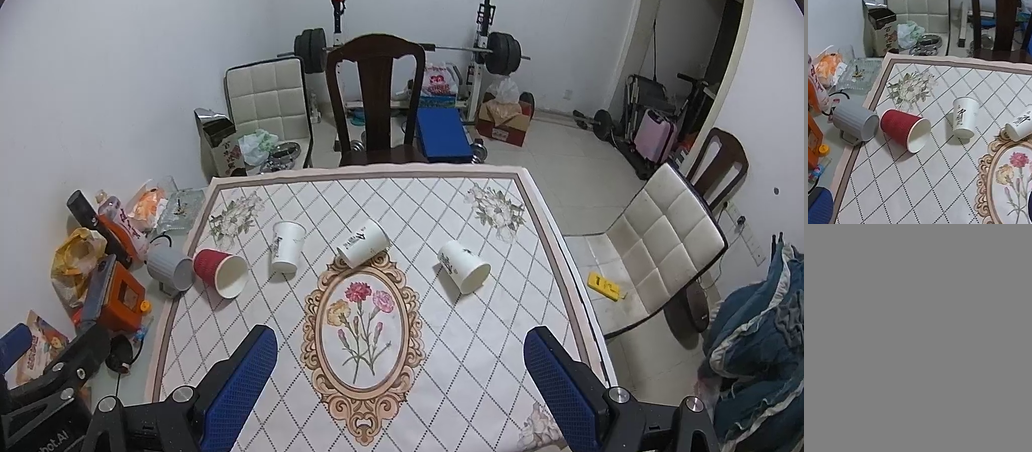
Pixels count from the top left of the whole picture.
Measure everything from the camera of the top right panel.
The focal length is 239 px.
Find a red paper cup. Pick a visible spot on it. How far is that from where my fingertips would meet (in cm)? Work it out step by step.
Where the fingertips would meet: at (928, 180), depth ≈ 13.1 cm
Red paper cup: at (905, 129), depth ≈ 52.4 cm
Forward = object depth - fingertip depth = 52.4 - 13.1 = 39.3 cm
Right of the fingertips ≈ -5.2 cm
Down from the fingertips ≈ -1.0 cm
Distance = √(forward² + right² + down²) = √(39.3² + (-5.2)² + (-1.0)²) = 39.7 cm
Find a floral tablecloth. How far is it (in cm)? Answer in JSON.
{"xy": [927, 205], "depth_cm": 48.9}
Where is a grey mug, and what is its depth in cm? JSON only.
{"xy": [854, 123], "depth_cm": 55.3}
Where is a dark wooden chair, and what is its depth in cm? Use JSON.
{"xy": [1007, 11], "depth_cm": 117.2}
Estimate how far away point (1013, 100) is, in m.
0.662
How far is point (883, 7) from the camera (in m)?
1.138
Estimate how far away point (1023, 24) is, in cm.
181.5
